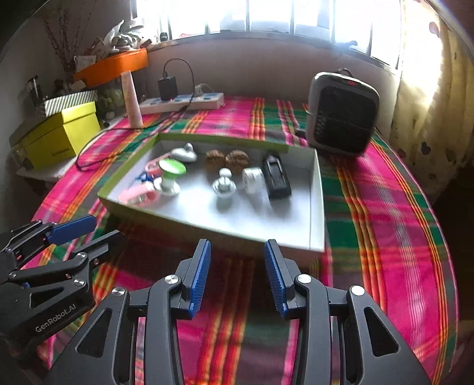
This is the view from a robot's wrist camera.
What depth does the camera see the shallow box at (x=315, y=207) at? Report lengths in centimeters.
Depth: 17.7 centimeters.
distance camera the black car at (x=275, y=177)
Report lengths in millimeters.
That's 201 millimeters.
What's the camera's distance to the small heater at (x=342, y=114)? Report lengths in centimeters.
I'd say 21.7 centimeters.
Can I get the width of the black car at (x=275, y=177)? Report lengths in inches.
About 1.0 inches across.
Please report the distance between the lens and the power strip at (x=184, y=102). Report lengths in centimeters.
40.6 centimeters, roughly.
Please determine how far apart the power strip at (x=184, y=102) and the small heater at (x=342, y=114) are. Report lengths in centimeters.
roughly 36.6 centimeters
